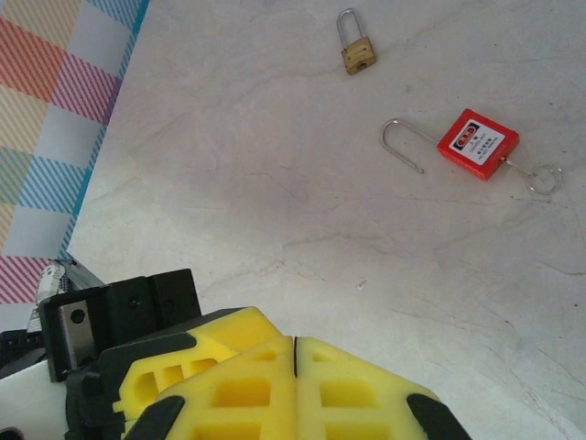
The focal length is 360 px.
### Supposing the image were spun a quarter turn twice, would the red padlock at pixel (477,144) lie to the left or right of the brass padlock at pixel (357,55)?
left

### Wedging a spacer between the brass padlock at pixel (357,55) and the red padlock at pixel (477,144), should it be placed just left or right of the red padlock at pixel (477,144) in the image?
left

